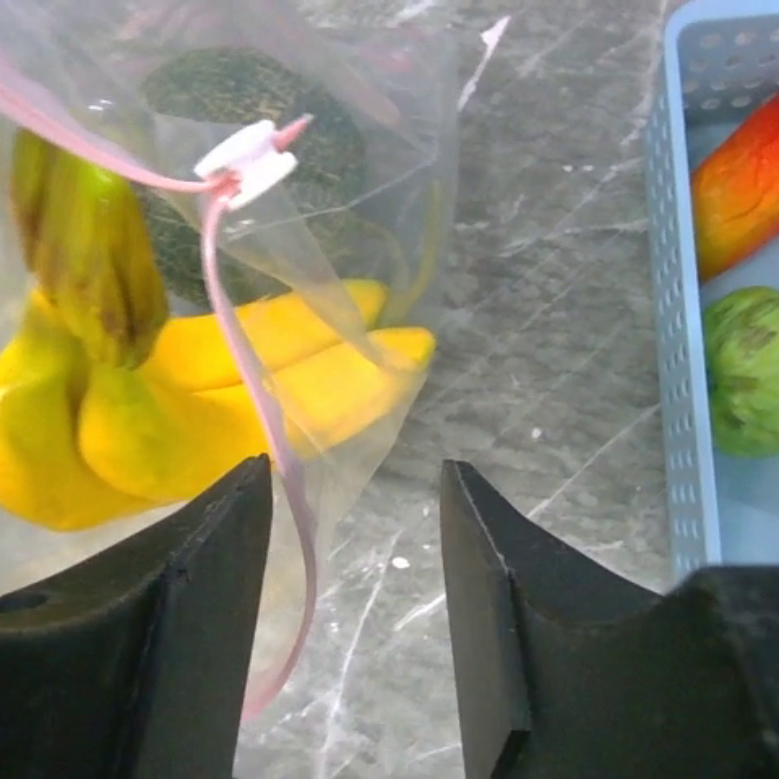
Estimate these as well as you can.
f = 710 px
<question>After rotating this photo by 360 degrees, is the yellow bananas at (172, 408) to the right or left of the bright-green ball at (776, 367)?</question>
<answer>Left</answer>
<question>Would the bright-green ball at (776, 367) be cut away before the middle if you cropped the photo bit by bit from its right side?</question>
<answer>Yes</answer>
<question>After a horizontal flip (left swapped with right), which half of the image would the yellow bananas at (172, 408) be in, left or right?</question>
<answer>Right</answer>
